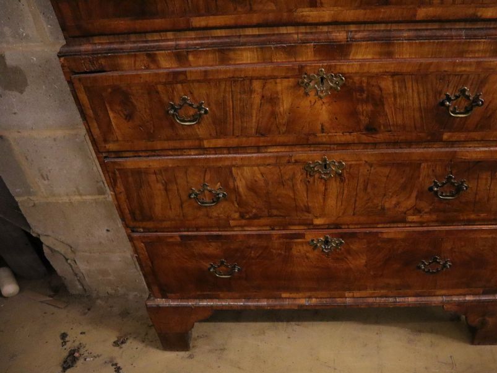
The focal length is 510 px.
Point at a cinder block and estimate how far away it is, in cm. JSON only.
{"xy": [77, 224], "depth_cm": 147.9}
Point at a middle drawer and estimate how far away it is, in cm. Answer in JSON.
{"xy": [328, 189], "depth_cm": 110.6}
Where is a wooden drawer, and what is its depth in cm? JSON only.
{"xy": [332, 113], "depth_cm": 101.5}
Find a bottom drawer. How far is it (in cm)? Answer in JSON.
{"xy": [330, 263], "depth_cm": 122.4}
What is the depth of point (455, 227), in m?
1.16
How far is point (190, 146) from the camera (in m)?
1.06
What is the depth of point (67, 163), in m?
1.37
